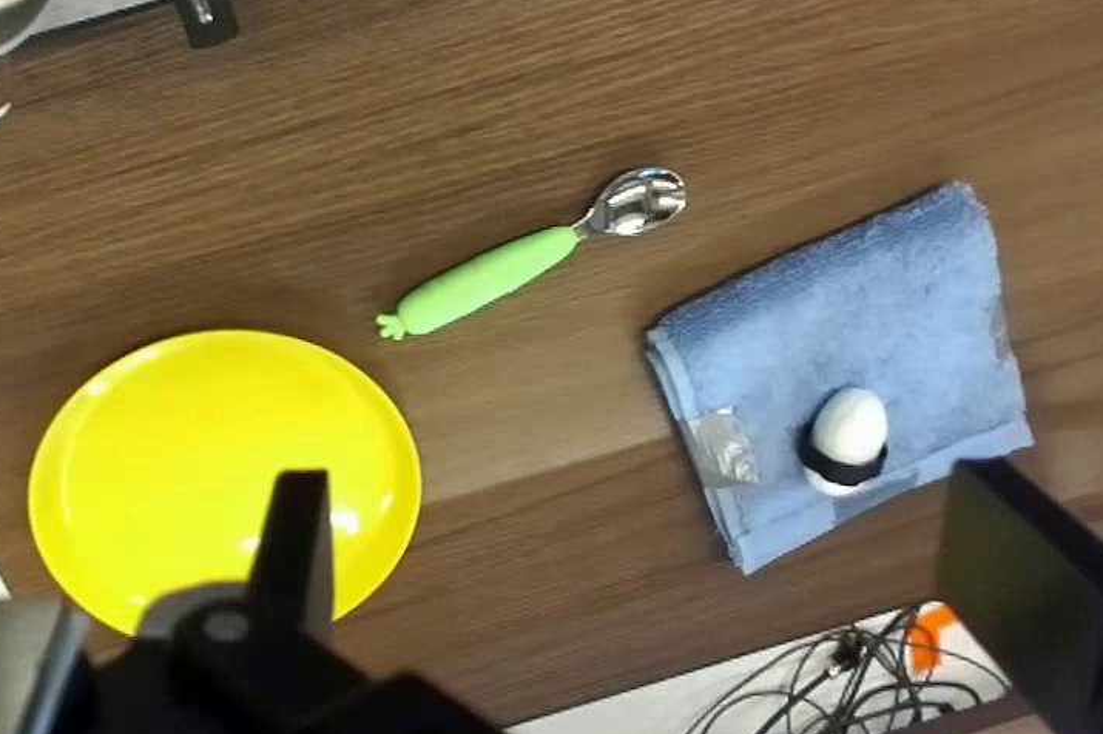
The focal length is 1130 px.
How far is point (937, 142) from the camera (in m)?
0.541
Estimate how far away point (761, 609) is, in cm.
67.5
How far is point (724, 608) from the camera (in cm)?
66.8
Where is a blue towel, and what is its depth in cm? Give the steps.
Position in the image: (839, 318)
Edge pixels: (686, 452), (1004, 307)
Apparent span = sqrt((1004 - 686)^2 + (452 - 307)^2) = 349 px
True span ≈ 17.3 cm
Depth = focal length * true span / apparent span = 1130 * 17.3 / 349 = 56.0 cm
